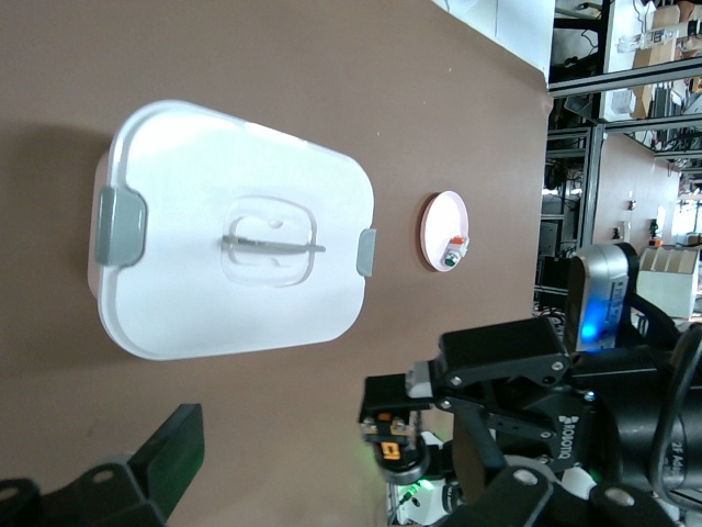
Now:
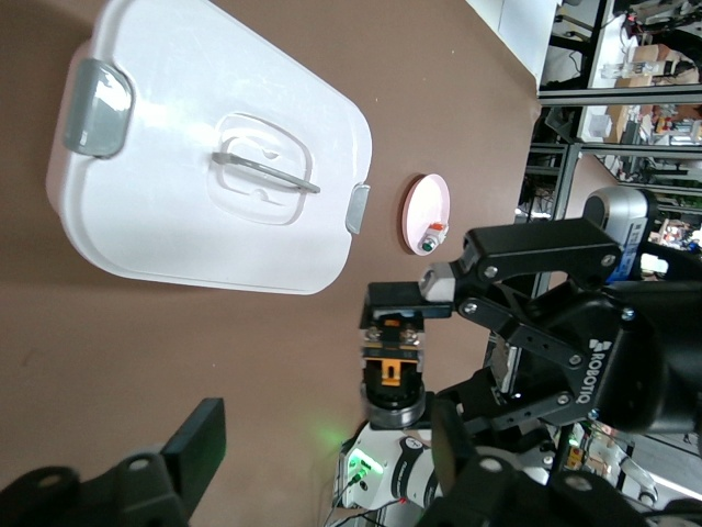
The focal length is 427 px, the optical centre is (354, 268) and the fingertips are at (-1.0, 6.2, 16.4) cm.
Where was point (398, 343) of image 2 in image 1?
[391, 432]
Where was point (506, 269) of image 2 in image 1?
[469, 379]
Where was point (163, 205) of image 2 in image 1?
[184, 292]
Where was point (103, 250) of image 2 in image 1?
[138, 342]
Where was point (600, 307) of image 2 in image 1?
[563, 393]
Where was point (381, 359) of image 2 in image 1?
[380, 442]
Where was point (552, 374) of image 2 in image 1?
[532, 441]
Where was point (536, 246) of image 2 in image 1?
[491, 358]
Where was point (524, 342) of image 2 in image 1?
[497, 426]
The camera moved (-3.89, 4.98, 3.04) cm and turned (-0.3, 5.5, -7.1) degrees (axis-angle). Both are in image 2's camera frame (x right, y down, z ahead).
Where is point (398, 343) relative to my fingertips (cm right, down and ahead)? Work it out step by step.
In image 1: (391, 432)
Lens distortion: small
Corrected for the turn = (391, 432) rotated by (0.3, -5.5, 7.1) degrees = (330, 430)
Parallax in y = 430 - 343 = 87 px
Pixels from centre = 430 - 268 = 162 px
Depth = (focal length * move down - pixels from centre * move ahead) / parallax = (427 * 4.98 - 162 * 3.04) / 87 = (2126.46 - 492.48) / 87 = 1633.98 / 87 = 18.8 cm
Right of the camera = (x - centre x) * depth / focal length = (398 - 354) * 18.8 / 427 = 1.9 cm
Down from the camera = (y - centre y) * depth / focal length = (343 - 268) * 18.8 / 427 = 3.3 cm
Offset = (right, down, depth) - fingertips = (1.9, 3.3, 18.8) - (-1.0, 6.2, 16.4) = (2.9, -2.9, 2.4) cm
Between the fingers? no
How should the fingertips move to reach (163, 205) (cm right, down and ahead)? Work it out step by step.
In image 1: (184, 292)
Lens distortion: small
Corrected for the turn = (184, 292) rotated by (0.3, -5.5, 7.1) degrees = (133, 266)
Parallax in y = 266 - 205 = 61 px
Pixels from centre = 266 - 268 = -2 px
Depth = (focal length * move down - pixels from centre * move ahead) / parallax = (427 * 4.98 - (-2) * 3.04) / 61 = (2126.46 - (-6.08)) / 61 = 2132.54 / 61 = 35.0 cm
Right of the camera = (x - centre x) * depth / focal length = (163 - 354) * 35.0 / 427 = -15.7 cm
Down from the camera = (y - centre y) * depth / focal length = (205 - 268) * 35.0 / 427 = -5.2 cm
Offset = (right, down, depth) - fingertips = (-15.7, -5.2, 35.0) - (-1.0, 6.2, 16.4) = (-14.7, -11.4, 18.6) cm
Between the fingers? no
